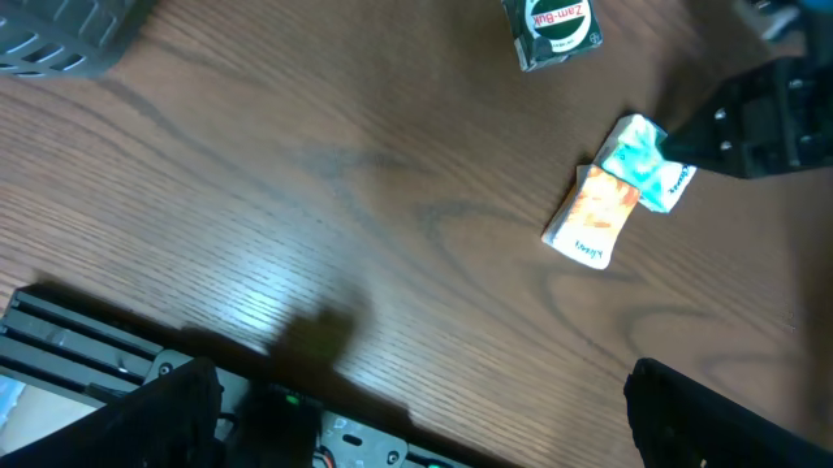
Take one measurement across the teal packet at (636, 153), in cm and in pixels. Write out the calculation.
Actual span ~ 8.0 cm
Edges: (611, 131), (681, 193)
Span in the image = sqrt((681 - 611)**2 + (193 - 131)**2) = 94 px
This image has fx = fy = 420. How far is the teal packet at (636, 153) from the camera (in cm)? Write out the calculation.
Distance from the camera = focal length * actual span / span in the image = 420 * 8.0 / 94 = 35.7 cm
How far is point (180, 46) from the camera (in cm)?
31.1
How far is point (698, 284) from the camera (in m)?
0.39
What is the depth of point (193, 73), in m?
0.31
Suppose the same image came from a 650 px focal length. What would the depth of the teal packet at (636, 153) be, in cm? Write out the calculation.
Distance from the camera = focal length * actual span / span in the image = 650 * 8.0 / 94 = 55.3 cm
